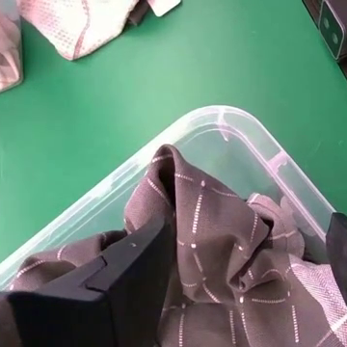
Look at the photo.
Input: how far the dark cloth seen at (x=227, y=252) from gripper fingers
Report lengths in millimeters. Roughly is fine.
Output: About 63 mm
